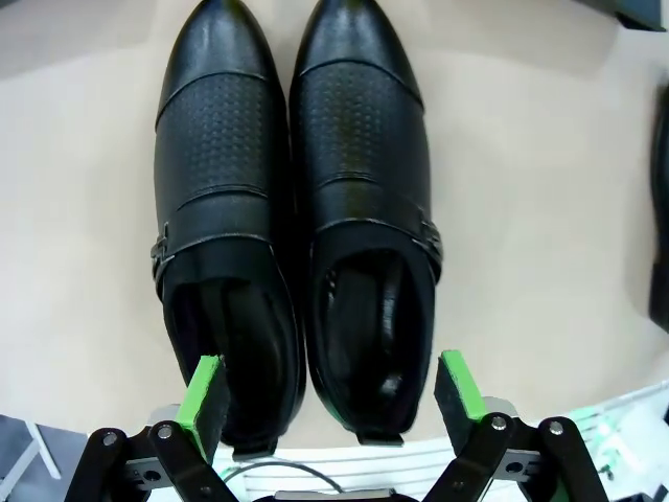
Which one is more in the foreground, the point at (350, 245) or the point at (451, 404)?
The point at (451, 404).
Say the depth of the point at (602, 207). A rough figure will do.
About 27 cm.
Could you check if the point at (188, 282) is closer to the camera than 25 cm?
Yes.
How far apart, point to point, are the point at (350, 245) and the point at (587, 430)? A rough figure will do.
About 63 cm.
Range to the point at (287, 110)? A rough figure will do.
About 22 cm.
Tell which is farther away: the point at (587, 430) or the point at (330, 98).
The point at (587, 430).
